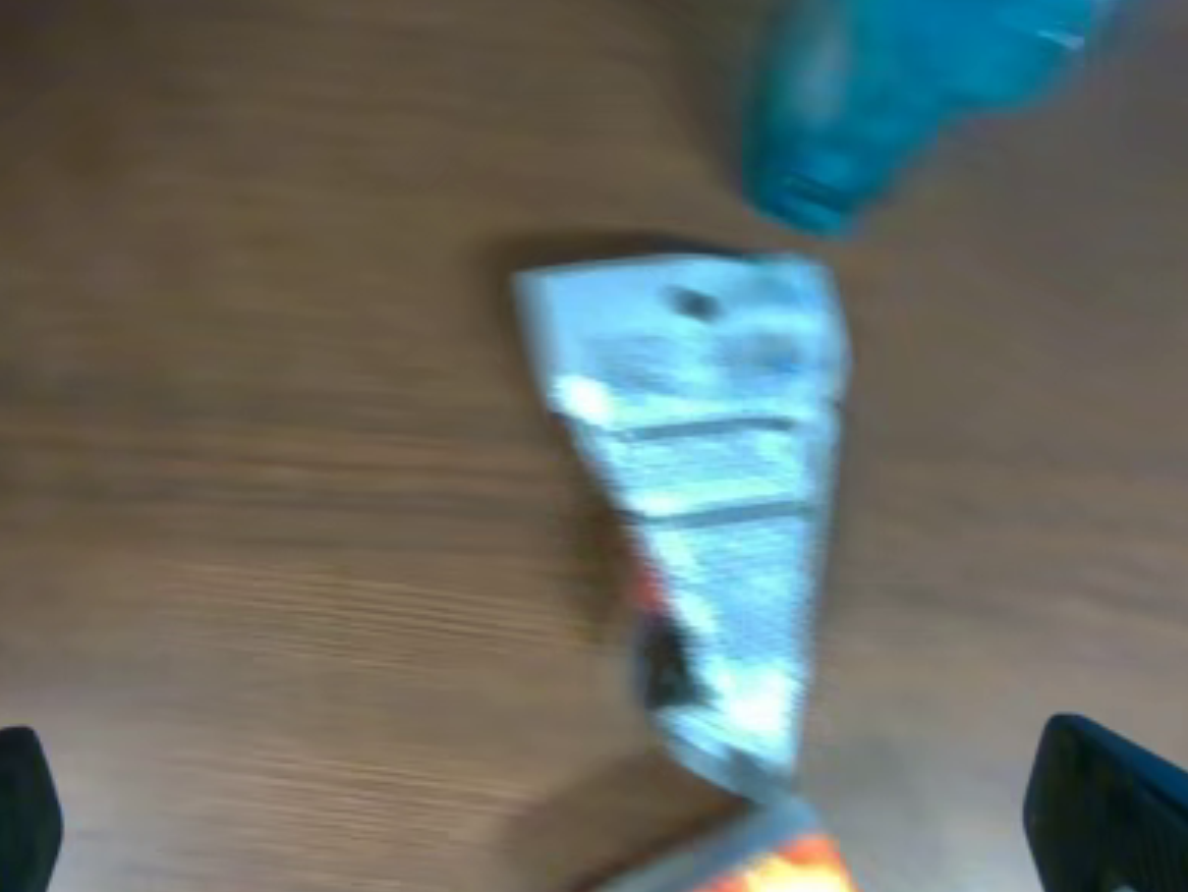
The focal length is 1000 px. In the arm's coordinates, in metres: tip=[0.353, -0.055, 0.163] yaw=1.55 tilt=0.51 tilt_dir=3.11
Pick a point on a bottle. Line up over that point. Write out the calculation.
Bottle: at (951, 10)
Spot straight below the gripper: (543, 586)
Error right in the image ≈ 0.059 m
Error up in the image ≈ 0.097 m
Image right, in the arm's axes = (cos(yaw), sin(yaw)) = (cos(1.55), sin(1.55)) = (0.021, 1.000)
Image up, in the arm's axes = (-sin(yaw), cos(yaw)) = (-1.000, 0.021)
Move = error right × image right + error up × image up = 0.059 × (0.021, 1.000) + 0.097 × (-1.000, 0.021) = (-0.096, 0.061) m
Goal = tip + move = (0.353, -0.055) + (-0.096, 0.061) = (0.257, 0.006) m
Distance to move = √((-0.096)² + 0.061²) = 0.114 m
Lined up before the move (within 0.02 m)? 0.114 ≥ 0.02, so no
